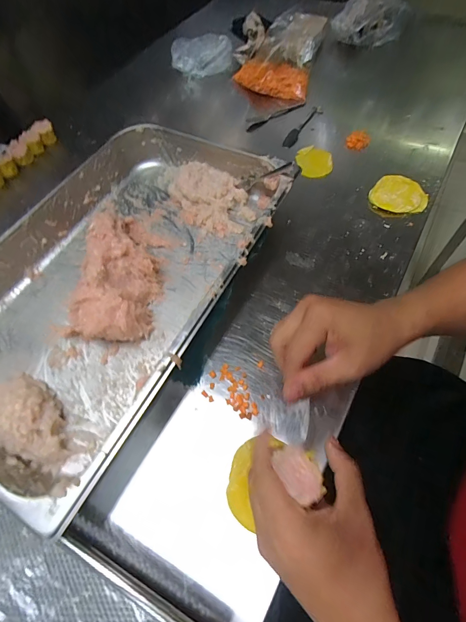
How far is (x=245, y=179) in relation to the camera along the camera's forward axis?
51.6 cm

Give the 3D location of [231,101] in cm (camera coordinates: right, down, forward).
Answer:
(-0.4, -49.0, 75.1)

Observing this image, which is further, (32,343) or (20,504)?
(32,343)

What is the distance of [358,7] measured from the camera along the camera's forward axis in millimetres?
739

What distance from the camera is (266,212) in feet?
1.40

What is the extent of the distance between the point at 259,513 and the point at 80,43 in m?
0.97

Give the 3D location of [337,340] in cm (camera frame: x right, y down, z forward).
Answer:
(8.6, 2.4, 26.5)

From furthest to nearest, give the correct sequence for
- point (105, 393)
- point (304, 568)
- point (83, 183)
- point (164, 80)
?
point (164, 80)
point (83, 183)
point (105, 393)
point (304, 568)

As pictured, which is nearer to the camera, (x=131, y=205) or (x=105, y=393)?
(x=105, y=393)

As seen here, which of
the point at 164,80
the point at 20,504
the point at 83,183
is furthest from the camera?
the point at 164,80

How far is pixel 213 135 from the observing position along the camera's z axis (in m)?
0.84

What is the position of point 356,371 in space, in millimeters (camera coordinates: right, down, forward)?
(101, 50, 262)

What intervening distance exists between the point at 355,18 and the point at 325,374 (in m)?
0.88

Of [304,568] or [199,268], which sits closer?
[304,568]

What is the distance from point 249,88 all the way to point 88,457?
75.1 centimetres

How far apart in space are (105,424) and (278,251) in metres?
0.34

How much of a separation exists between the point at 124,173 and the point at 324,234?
1.200 feet

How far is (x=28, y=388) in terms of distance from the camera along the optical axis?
14.63 inches

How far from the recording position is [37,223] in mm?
472

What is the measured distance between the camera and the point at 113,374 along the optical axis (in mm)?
407

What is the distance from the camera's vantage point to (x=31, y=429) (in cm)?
34.9

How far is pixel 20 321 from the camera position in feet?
1.48

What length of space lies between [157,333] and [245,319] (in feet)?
0.39
